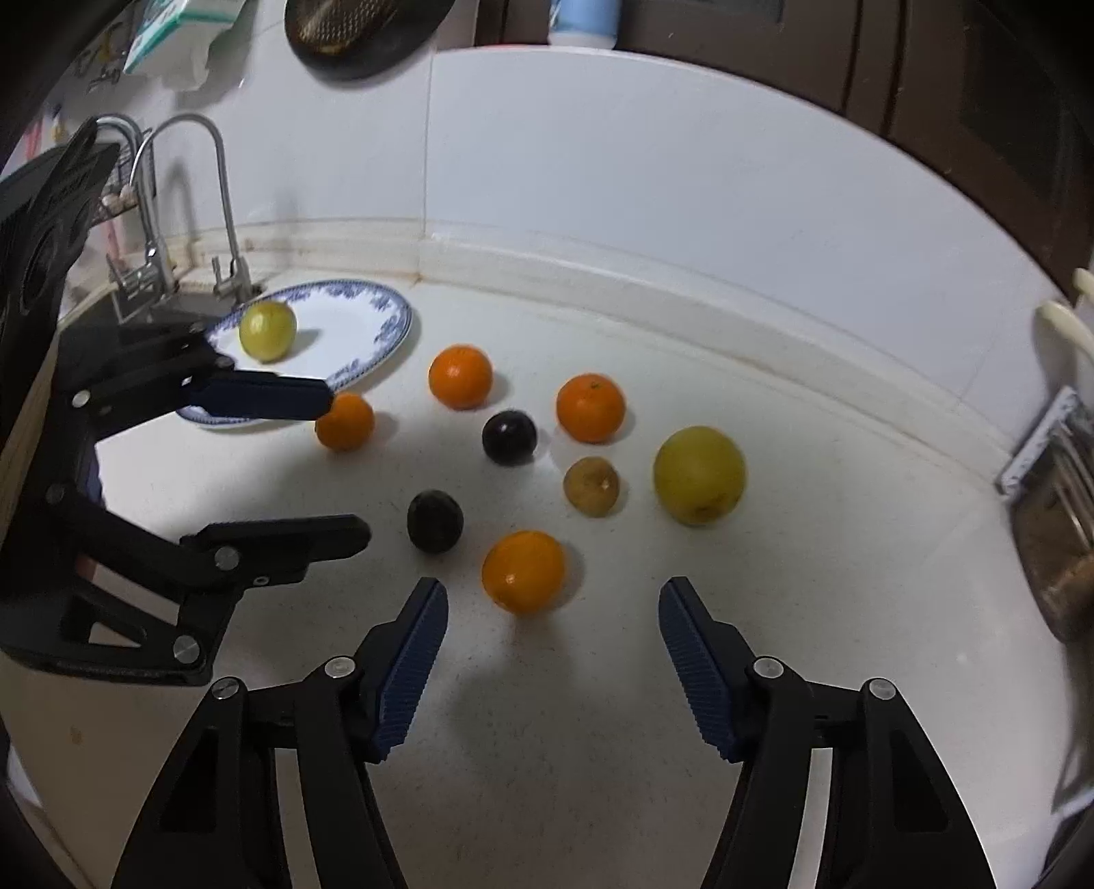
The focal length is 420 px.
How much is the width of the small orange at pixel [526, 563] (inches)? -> I'd say 1.2 inches.
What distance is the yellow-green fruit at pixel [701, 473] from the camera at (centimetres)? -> 19.1 centimetres from the camera.
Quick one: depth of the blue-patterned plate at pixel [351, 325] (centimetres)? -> About 31.4 centimetres.
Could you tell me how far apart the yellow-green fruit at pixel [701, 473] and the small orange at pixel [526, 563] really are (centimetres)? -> It's about 9.2 centimetres.
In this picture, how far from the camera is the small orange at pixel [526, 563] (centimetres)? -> Approximately 16.1 centimetres.
